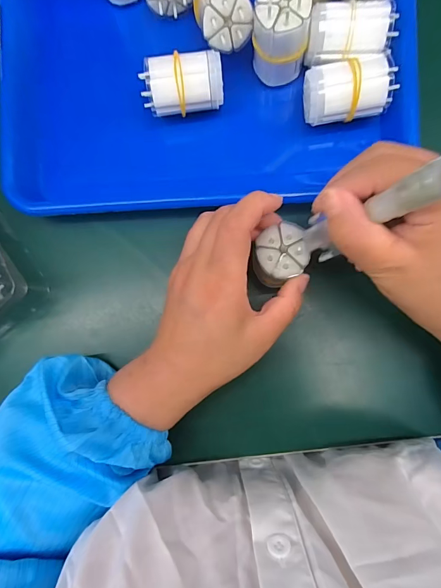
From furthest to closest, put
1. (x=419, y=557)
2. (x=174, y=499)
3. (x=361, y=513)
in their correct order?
1. (x=174, y=499)
2. (x=361, y=513)
3. (x=419, y=557)

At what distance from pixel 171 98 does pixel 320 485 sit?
0.30 metres

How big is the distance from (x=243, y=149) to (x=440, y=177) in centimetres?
23.1

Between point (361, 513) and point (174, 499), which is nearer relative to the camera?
point (361, 513)

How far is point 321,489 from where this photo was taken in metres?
0.21

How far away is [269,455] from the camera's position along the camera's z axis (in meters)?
0.30

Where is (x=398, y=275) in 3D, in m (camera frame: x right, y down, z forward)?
(0.101, -0.009, 0.204)

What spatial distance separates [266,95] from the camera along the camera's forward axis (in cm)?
33.5

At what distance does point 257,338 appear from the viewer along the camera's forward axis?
0.23m

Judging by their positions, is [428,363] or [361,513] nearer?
[361,513]

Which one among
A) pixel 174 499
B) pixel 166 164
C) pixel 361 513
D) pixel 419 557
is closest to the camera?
pixel 419 557

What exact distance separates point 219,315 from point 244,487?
0.12 meters

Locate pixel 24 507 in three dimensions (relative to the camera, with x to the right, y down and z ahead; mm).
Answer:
(-132, 146, 223)

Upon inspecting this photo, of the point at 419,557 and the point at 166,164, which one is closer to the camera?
the point at 419,557

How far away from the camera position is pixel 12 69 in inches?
12.38

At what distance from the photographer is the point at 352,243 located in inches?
8.02

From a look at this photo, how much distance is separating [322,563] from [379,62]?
13.12 inches

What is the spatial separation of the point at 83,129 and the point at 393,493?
36.7cm

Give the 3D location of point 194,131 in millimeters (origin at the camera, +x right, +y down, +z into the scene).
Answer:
(-25, -151, 352)

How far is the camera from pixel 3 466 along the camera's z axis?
22.1 cm

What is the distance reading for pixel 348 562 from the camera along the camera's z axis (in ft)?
0.54

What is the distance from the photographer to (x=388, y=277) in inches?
8.18

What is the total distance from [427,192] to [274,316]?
0.367 feet
